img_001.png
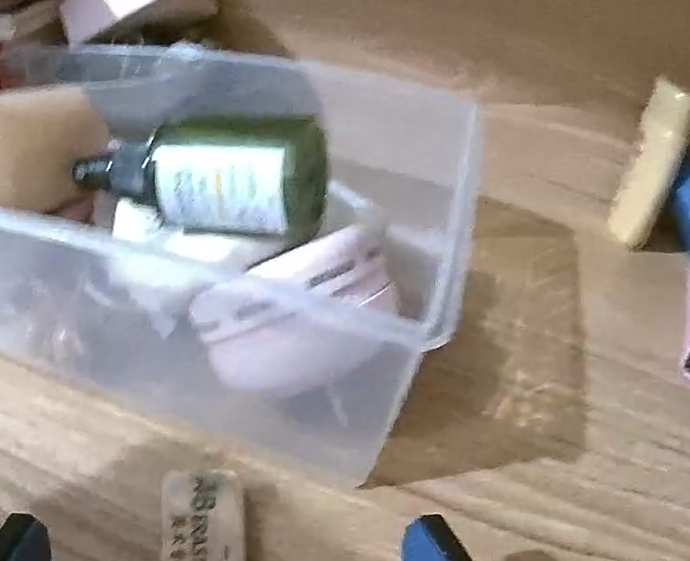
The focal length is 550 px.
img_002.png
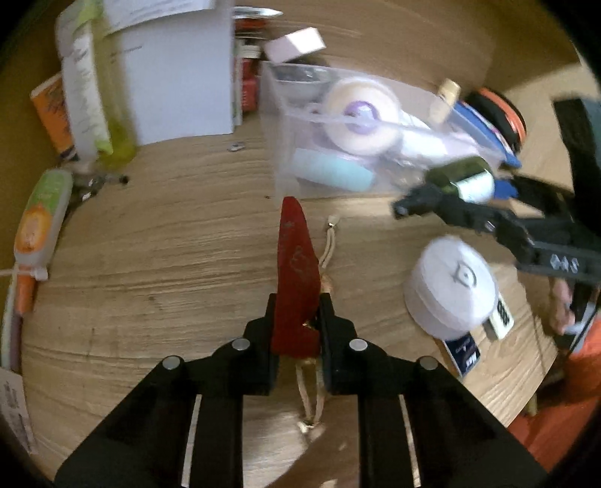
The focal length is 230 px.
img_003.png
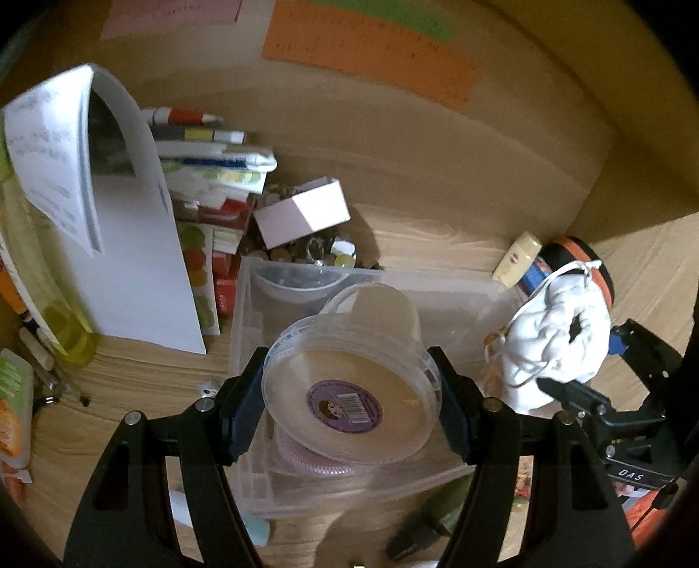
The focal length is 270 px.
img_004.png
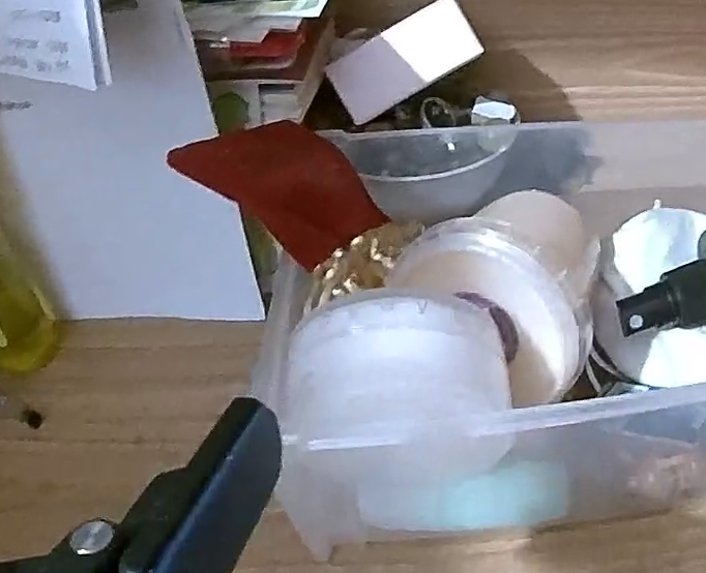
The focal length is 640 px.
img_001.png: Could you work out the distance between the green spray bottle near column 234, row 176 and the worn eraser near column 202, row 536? 4 in
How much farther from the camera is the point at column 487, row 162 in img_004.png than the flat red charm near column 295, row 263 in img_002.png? 7 in
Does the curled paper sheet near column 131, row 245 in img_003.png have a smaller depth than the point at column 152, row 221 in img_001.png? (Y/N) Y
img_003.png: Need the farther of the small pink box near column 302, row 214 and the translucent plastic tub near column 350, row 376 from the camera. the small pink box
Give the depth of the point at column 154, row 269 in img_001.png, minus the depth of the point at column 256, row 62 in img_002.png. -3 in
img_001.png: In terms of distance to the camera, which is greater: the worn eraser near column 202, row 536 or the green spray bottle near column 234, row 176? the green spray bottle
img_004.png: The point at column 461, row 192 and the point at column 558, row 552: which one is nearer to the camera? the point at column 558, row 552
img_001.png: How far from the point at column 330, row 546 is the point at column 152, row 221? 5 in
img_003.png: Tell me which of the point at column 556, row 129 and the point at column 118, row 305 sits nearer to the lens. the point at column 118, row 305
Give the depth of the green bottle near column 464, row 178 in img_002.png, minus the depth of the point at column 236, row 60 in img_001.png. -5 in
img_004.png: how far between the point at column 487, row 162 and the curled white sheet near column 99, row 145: 7 in
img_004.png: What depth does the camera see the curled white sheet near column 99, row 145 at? 10 in
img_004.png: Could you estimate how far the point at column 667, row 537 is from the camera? 8 in
